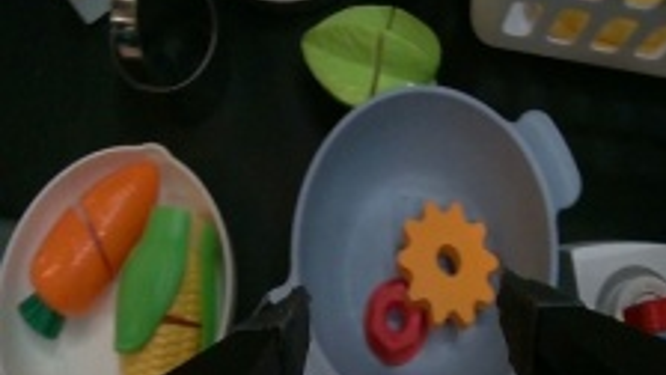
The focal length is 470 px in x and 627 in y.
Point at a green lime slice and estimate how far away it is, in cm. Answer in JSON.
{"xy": [373, 52], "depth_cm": 23.4}
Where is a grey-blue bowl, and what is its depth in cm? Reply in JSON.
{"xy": [492, 165], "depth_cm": 21.9}
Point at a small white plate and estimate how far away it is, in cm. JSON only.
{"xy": [55, 358], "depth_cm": 24.4}
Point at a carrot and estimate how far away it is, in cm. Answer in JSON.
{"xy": [96, 230], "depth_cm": 23.9}
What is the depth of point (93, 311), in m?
0.25
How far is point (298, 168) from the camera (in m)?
0.27
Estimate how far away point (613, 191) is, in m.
0.26
